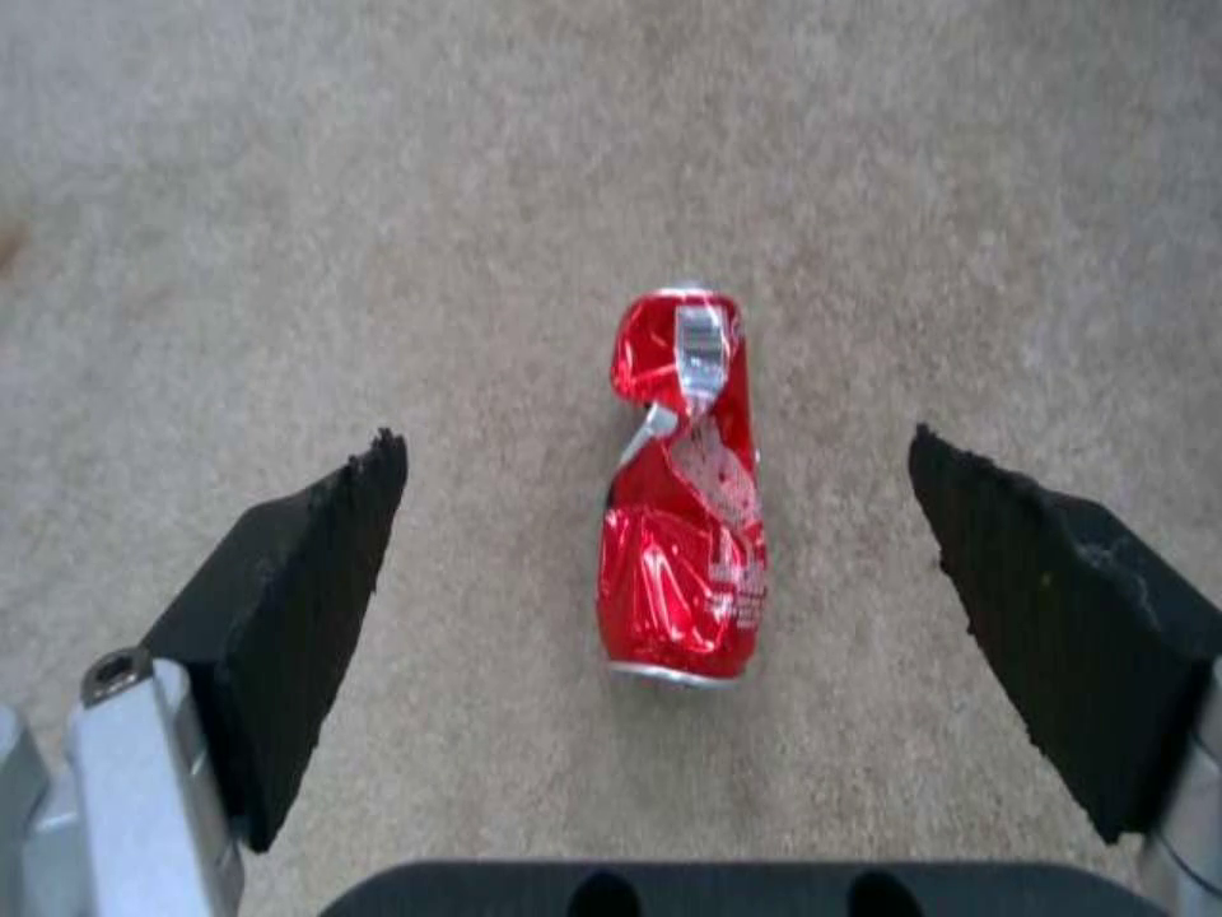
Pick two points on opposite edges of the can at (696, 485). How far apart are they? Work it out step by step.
Actual size: about 5.7 cm
Edges: (610, 481), (757, 489)
Size in pixels = sqrt((757 - 610)^2 + (489 - 481)^2) = 147 px
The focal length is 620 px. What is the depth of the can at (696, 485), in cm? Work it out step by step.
Depth = focal length * actual size / size in pixels = 620 * 5.7 / 147 = 24.0 cm
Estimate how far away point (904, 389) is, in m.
0.30
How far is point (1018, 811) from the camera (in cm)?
24.3
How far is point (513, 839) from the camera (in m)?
0.24
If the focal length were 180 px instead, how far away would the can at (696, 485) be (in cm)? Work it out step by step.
Depth = focal length * actual size / size in pixels = 180 * 5.7 / 147 = 7.0 cm
